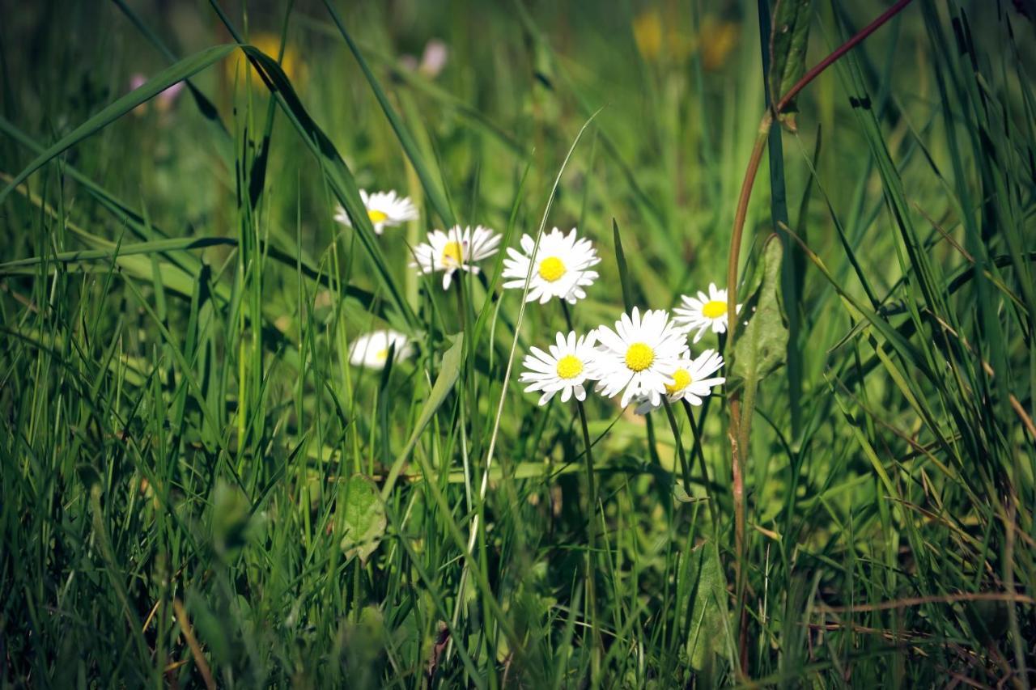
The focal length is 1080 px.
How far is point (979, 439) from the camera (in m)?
0.220
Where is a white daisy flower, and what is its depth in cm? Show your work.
Position in the image: (552, 266)
Edge pixels: (503, 272), (599, 262)
Size in pixels = sqrt((599 - 503)^2 + (272 - 262)^2) = 97 px
Actual size: about 2.1 cm
Distance = focal length * actual size / size in pixels = 1080 * 2.1 / 97 = 23.4 cm
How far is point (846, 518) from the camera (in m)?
0.268
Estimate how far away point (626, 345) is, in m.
0.221
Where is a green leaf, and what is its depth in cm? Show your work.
Position in the image: (329, 172)
Edge pixels: (251, 45), (417, 323)
Size in pixels = sqrt((417 - 251)^2 + (323 - 45)^2) = 324 px
Actual size: about 7.8 cm
Distance = focal length * actual size / size in pixels = 1080 * 7.8 / 324 = 26.0 cm
